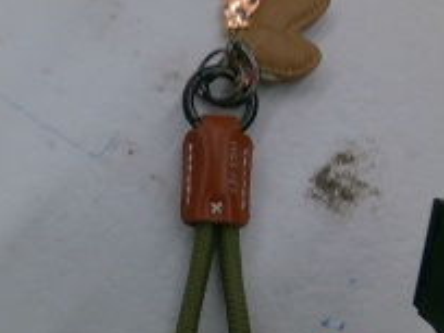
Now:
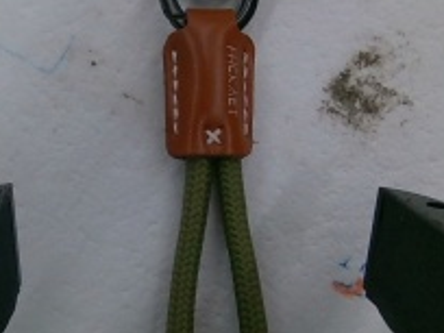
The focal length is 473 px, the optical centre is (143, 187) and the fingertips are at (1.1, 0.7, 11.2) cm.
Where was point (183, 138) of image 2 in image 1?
[193, 207]
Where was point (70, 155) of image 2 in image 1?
[106, 219]
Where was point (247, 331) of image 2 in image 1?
out of view
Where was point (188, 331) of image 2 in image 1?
out of view
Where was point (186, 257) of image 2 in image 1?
[189, 302]
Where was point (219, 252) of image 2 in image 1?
[218, 305]
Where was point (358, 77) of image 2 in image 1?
[336, 171]
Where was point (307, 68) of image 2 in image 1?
[296, 163]
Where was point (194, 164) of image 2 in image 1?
[201, 229]
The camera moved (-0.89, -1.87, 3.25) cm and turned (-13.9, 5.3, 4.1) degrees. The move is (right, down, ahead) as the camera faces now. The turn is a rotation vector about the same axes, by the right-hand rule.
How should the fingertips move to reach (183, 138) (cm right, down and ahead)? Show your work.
In image 1: (193, 207)
Lens distortion: small
Corrected for the turn = (193, 207) rotated by (13.9, -5.3, -4.1) degrees = (147, 89)
Parallax in y = 89 - 138 = -49 px
Pixels from centre = 89 - 187 = -98 px
Depth = (focal length × move down - pixels from centre × move ahead) / parallax = (473 × (-1.87) - (-98) × 3.25) / (-49) = (-884.51 - (-318.5)) / (-49) = -566.01 / (-49) = 11.6 cm
Right of the camera = (x - centre x) × depth / focal length = (183 - 143) × 11.6 / 473 = 1.0 cm
Down from the camera = (y - centre y) × depth / focal length = (138 - 187) × 11.6 / 473 = -1.2 cm
Offset = (right, down, depth) - fingertips = (1.0, -1.2, 11.6) - (1.1, 0.7, 11.2) = (-0.1, -1.9, 0.4) cm
Is that point where the fingertips would close? maybe
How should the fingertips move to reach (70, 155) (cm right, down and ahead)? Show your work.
In image 1: (106, 219)
Lens distortion: small
Corrected for the turn = (106, 219) rotated by (13.9, -5.3, -4.1) degrees = (59, 107)
Parallax in y = 107 - 155 = -48 px
Pixels from centre = 107 - 187 = -80 px
Depth = (focal length × move down - pixels from centre × move ahead) / parallax = (473 × (-1.87) - (-80) × 3.25) / (-48) = (-884.51 - (-260)) / (-48) = -624.51 / (-48) = 13.0 cm
Right of the camera = (x - centre x) × depth / focal length = (70 - 143) × 13.0 / 473 = -2.0 cm
Down from the camera = (y - centre y) × depth / focal length = (155 - 187) × 13.0 / 473 = -0.9 cm
Offset = (right, down, depth) - fingertips = (-2.0, -0.9, 13.0) - (1.1, 0.7, 11.2) = (-3.1, -1.6, 1.8) cm
Is that point where the fingertips would close? no
